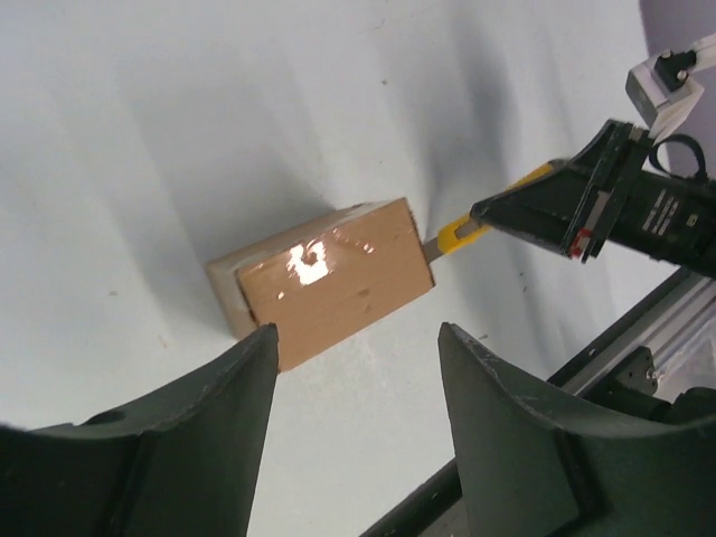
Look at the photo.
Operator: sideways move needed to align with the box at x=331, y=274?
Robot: My estimate is 0.6 inches to the left.
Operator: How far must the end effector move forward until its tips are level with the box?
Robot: Around 2.8 inches forward.
